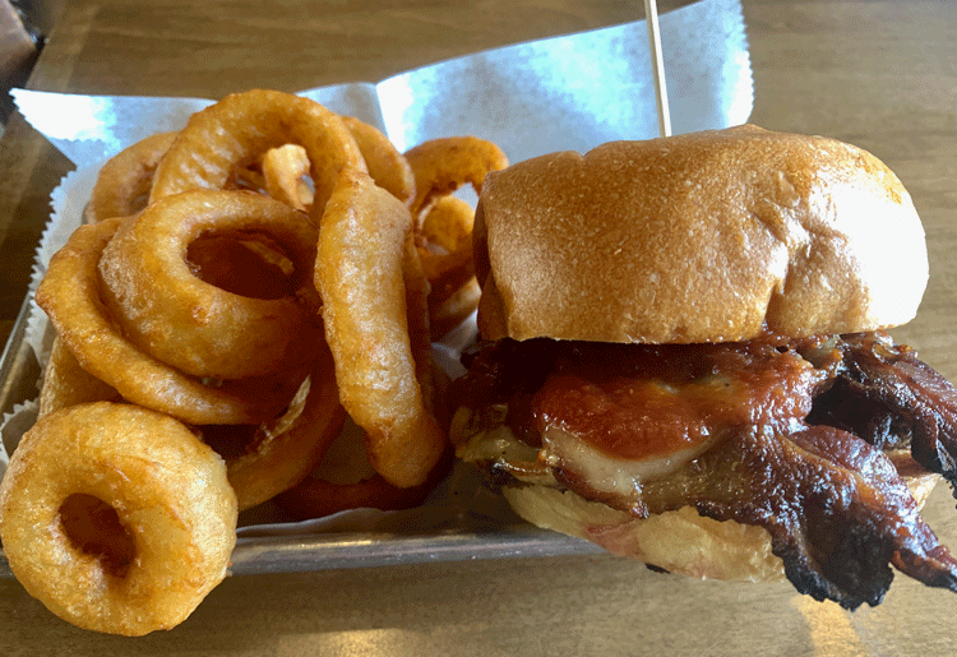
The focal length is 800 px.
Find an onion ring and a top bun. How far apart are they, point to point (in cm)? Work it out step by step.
Onion ring: pixel (377, 328), depth ≈ 19.5 cm
Top bun: pixel (699, 240), depth ≈ 18.0 cm
Gap in the image plane ≈ 7.7 cm
Depth gap = 19.5 - 18.0 = 1.5 cm
Straight-line distance = √(gap in the image plane² + depth gap²) = √(7.7² + 1.5²) = 7.8 cm
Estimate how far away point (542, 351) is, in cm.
23.3
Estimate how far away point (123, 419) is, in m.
0.191
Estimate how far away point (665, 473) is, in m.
0.191
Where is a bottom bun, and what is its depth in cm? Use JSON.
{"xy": [667, 533], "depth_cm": 19.9}
